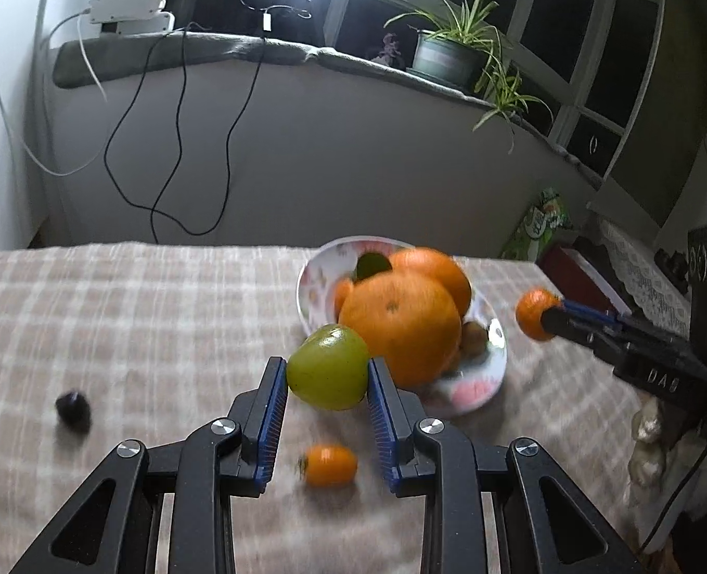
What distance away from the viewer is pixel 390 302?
0.175 meters

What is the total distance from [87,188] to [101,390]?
0.438 metres

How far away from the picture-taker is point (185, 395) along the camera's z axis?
168 millimetres

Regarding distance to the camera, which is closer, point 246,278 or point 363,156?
point 246,278

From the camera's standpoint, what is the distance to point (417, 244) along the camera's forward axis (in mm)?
777

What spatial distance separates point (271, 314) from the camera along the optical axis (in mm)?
240

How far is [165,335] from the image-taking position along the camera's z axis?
7.56 inches

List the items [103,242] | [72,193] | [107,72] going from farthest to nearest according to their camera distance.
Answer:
[103,242] > [72,193] > [107,72]

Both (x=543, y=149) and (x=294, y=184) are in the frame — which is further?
(x=543, y=149)

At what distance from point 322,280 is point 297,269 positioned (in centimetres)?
4.9

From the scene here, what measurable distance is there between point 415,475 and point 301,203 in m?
0.572

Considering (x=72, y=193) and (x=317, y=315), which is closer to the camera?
(x=317, y=315)

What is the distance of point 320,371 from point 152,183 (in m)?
0.487

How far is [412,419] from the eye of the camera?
0.279 feet

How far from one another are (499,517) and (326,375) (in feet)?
0.240

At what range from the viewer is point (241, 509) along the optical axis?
13.0 centimetres

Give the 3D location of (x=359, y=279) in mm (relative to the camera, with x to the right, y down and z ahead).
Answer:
(4, -5, 229)

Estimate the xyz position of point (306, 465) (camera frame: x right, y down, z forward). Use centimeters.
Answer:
(-2.3, 9.5, 15.0)

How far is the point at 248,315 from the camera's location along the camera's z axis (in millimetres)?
231

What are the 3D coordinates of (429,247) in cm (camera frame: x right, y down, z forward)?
(19.4, -10.1, 79.7)

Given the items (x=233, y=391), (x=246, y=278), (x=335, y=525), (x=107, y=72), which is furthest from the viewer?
(x=107, y=72)

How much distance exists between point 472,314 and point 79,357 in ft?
1.037

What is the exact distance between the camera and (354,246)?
0.284 m
